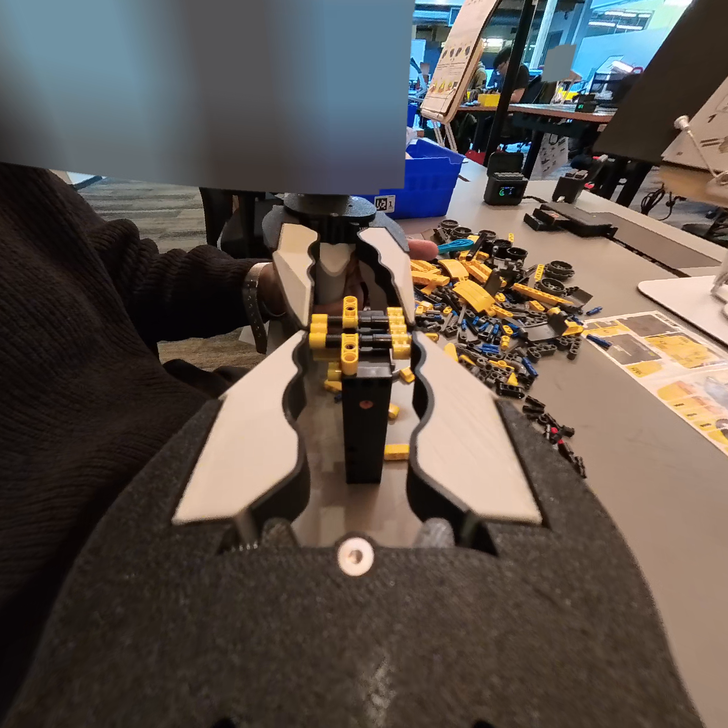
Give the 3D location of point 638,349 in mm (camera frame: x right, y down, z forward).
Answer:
(291, -15, 324)

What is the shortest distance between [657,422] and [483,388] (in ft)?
0.856

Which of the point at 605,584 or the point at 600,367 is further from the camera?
the point at 600,367

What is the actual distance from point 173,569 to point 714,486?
1.067ft

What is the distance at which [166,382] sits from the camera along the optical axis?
285 millimetres

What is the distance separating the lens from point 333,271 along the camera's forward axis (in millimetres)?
238

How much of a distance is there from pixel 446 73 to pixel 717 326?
135.8 cm

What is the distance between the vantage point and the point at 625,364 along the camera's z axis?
305 mm

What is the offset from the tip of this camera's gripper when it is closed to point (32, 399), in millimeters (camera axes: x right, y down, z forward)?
(-201, 36, 33)

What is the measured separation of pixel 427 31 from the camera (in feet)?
15.876

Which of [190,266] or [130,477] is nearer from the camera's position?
[130,477]

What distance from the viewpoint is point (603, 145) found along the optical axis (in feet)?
1.252

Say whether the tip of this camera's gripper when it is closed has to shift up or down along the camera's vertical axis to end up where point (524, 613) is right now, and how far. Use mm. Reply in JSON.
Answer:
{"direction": "down", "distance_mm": 52}

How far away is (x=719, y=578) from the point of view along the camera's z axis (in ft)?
0.572

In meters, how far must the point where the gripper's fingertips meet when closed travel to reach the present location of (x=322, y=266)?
0.110

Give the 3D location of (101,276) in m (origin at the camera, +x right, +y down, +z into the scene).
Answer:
(-0.228, -0.076, 0.265)

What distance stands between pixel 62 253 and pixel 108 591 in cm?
29.7

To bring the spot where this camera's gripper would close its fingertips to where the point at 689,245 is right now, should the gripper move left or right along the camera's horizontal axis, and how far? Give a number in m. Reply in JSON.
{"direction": "right", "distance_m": 0.566}

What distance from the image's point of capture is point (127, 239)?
343mm

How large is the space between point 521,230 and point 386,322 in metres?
0.547

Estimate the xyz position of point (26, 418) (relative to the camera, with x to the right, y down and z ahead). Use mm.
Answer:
(-197, 32, 178)

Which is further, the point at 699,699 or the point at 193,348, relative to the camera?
the point at 193,348

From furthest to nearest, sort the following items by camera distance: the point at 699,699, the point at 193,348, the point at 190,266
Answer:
the point at 193,348 → the point at 190,266 → the point at 699,699

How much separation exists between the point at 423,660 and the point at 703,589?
0.238 m

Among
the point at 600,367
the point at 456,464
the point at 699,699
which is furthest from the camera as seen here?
the point at 600,367

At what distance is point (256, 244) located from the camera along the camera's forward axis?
1.181 meters

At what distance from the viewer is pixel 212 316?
1.185 ft
